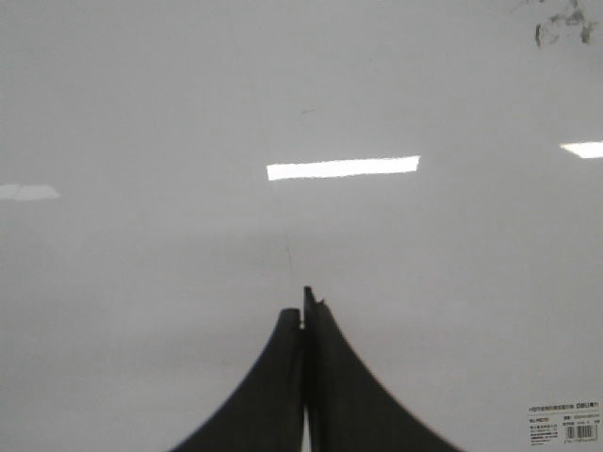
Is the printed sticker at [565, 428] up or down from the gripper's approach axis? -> down
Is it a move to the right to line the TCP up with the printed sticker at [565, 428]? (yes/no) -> yes
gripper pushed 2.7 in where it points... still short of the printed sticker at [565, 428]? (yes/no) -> yes
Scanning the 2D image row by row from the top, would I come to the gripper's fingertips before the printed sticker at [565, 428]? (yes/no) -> yes
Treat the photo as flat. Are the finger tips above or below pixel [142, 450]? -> above
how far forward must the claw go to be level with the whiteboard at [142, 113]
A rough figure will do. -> ~23 cm
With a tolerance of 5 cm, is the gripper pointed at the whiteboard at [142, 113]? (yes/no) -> no
